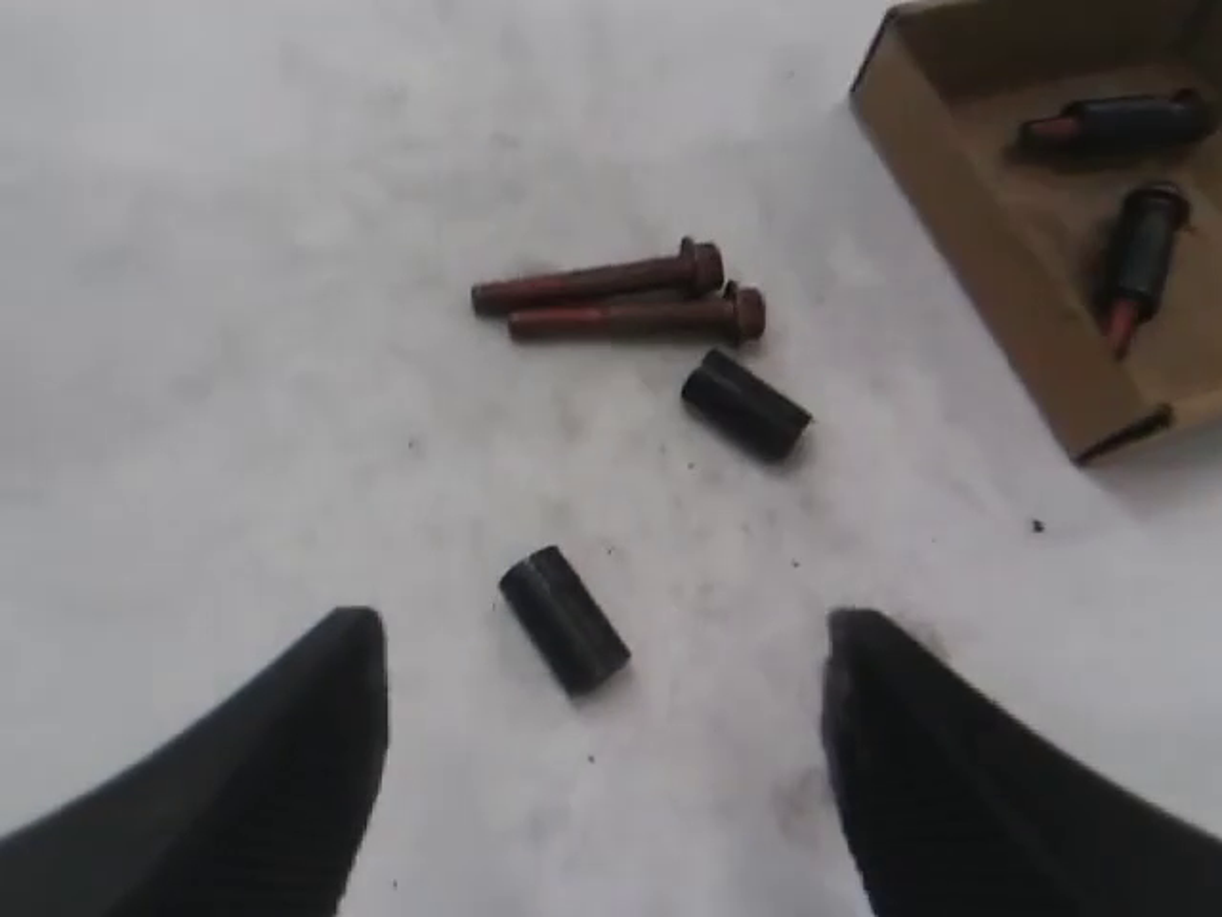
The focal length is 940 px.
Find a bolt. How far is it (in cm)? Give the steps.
Location: (694, 272)
Edge pixels: (474, 287), (720, 264)
Apparent size = sqrt((720 - 474)^2 + (287 - 264)^2) = 247 px
True size ≈ 7.2 cm
Distance from the camera = focal length * true size / apparent size = 940 * 7.2 / 247 = 27.4 cm
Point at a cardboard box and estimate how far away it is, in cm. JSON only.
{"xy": [957, 71], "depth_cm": 33.6}
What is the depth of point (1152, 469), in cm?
28.3
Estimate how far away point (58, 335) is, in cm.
25.4
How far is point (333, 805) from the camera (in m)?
0.097
